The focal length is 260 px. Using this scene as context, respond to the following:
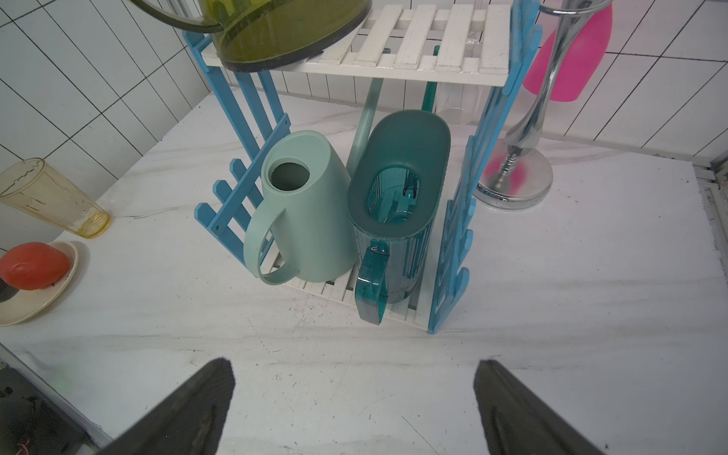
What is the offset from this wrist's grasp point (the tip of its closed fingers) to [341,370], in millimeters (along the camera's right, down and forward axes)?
(-19, 130, 250)

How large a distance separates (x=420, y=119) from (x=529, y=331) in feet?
0.984

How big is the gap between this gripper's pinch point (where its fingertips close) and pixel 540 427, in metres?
0.056

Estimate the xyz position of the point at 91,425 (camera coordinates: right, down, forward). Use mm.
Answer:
(-355, 249, 341)

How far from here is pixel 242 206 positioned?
363 mm

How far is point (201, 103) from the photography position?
74.2cm

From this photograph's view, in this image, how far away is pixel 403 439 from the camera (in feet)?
0.987

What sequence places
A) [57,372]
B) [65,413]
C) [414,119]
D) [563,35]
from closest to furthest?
[414,119] → [563,35] → [65,413] → [57,372]

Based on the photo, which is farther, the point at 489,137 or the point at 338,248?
the point at 338,248

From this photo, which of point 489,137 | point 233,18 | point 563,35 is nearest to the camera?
point 233,18

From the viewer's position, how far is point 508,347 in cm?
33.8

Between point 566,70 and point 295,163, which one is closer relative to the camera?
point 295,163

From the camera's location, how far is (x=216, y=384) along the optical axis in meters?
0.082

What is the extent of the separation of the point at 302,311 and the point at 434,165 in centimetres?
27.9

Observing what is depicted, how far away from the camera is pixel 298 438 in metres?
0.311

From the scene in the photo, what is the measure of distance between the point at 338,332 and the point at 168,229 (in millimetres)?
396

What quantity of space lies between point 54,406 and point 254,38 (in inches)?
20.33

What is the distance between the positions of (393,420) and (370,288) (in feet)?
0.625

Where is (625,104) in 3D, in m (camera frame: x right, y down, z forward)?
(0.496, -0.211, 0.465)

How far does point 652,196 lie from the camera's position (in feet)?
1.408

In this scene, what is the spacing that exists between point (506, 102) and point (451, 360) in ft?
0.954

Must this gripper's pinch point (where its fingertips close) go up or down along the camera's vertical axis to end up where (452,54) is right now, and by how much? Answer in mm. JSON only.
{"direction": "up", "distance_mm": 175}

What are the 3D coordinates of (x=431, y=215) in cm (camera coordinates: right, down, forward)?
(6.6, -1.0, 22.0)

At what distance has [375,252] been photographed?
236 millimetres

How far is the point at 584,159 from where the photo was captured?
485 millimetres

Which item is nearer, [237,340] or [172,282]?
[237,340]

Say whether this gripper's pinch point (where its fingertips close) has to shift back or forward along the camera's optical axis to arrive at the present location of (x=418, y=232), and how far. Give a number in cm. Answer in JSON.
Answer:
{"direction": "forward", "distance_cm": 11.9}
